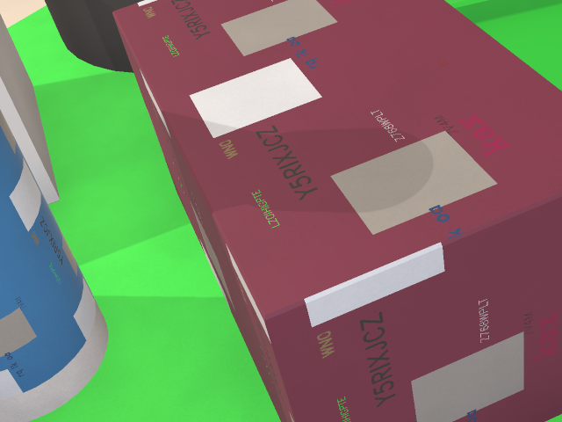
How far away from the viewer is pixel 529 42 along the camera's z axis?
16.35 inches

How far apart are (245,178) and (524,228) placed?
7.5 cm

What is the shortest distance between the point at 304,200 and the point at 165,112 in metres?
0.068

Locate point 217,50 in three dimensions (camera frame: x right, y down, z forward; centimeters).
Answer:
(-2.2, -5.5, 28.4)

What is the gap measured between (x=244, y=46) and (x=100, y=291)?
12.6 centimetres

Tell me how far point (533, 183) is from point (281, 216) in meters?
0.063

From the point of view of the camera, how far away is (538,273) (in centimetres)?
21.5

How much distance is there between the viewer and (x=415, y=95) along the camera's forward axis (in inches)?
9.53

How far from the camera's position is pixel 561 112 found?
22.3cm

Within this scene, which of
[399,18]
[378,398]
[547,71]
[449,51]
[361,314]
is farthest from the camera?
[547,71]

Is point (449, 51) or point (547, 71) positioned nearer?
point (449, 51)

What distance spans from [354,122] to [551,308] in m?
0.075

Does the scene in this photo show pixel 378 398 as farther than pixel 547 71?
No

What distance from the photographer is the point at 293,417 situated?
21.5 cm

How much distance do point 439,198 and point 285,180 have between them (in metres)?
0.042

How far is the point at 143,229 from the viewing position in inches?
14.54

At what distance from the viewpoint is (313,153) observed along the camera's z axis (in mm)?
231

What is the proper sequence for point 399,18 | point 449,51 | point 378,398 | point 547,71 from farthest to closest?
point 547,71 → point 399,18 → point 449,51 → point 378,398

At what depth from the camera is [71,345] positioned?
29.7cm

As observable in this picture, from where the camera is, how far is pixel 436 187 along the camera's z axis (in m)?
0.211

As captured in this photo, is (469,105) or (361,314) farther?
(469,105)

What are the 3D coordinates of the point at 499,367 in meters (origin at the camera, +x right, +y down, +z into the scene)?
(0.061, 0.044, 0.234)

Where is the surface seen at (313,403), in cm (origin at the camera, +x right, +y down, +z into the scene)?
(0.8, 5.0, 21.4)
